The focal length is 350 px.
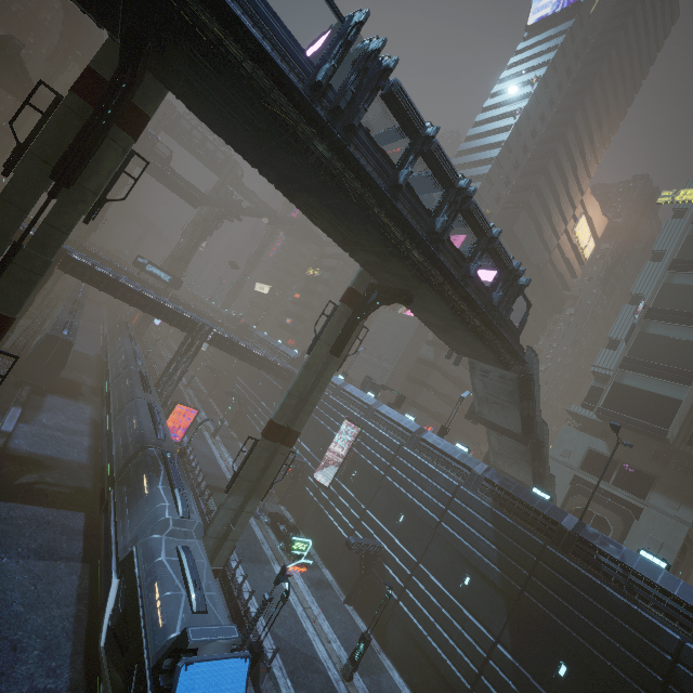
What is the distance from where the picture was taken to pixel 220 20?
362 inches

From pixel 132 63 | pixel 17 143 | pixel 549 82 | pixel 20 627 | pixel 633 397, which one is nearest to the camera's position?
pixel 132 63

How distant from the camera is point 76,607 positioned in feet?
52.9

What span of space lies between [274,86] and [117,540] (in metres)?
20.3

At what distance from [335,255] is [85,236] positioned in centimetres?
4511

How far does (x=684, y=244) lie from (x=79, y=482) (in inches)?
2354

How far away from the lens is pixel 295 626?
68.4 ft

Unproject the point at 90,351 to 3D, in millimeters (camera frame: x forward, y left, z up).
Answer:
(51531, 38085, -725)

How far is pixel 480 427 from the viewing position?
2451 inches

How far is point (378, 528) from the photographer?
89.2ft

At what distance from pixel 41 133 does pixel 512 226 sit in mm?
52516

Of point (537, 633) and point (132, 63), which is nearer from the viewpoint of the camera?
point (132, 63)

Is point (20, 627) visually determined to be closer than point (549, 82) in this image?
Yes

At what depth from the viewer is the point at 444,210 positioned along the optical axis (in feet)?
48.7

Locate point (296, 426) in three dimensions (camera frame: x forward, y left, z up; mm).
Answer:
(20625, 2997, -4737)

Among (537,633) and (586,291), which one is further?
(586,291)

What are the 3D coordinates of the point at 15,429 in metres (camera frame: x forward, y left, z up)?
(25.66, 24.49, -6.13)

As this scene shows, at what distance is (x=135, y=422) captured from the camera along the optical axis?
78.3ft

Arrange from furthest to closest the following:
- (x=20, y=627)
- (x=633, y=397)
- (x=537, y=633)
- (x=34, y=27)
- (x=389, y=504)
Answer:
1. (x=34, y=27)
2. (x=633, y=397)
3. (x=389, y=504)
4. (x=537, y=633)
5. (x=20, y=627)

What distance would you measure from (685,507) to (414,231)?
119ft

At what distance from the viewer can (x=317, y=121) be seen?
11055mm

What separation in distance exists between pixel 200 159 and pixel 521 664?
315 ft

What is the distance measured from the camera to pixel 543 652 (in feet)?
59.0
